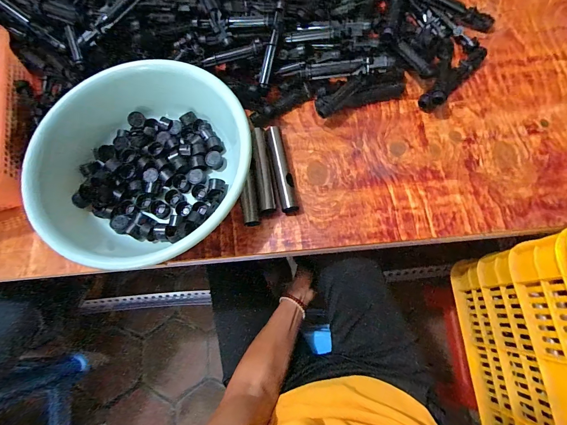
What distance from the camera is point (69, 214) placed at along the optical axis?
0.451 metres

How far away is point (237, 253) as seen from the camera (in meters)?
0.460

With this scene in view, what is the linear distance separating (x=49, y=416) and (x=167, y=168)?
92.5 cm

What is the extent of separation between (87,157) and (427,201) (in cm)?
52.9

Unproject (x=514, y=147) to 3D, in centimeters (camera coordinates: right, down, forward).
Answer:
(35.4, -10.0, 46.6)

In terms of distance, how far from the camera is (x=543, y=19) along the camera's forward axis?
53.7 centimetres

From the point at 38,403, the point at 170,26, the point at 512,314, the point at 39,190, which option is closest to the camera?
the point at 39,190

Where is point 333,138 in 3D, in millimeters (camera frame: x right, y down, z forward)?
(82, -121, 496)

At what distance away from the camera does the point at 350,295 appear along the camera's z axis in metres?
0.973

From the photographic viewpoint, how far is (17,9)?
0.477 m

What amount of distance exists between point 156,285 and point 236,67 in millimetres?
851

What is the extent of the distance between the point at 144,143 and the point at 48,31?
245 millimetres

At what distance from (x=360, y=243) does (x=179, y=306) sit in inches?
32.19

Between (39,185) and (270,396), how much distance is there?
1.418ft

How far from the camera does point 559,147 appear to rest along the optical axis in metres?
0.462

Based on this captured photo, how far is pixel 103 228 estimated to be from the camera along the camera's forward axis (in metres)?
0.449

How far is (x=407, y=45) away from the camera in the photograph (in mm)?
489

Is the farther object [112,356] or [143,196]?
[112,356]

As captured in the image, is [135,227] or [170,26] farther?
[170,26]

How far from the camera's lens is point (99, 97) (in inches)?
18.41

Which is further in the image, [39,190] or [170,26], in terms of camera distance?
[170,26]

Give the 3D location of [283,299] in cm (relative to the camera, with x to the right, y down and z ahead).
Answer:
(0.0, 16.4, 57.6)

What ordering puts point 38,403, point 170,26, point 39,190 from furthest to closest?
point 38,403
point 170,26
point 39,190
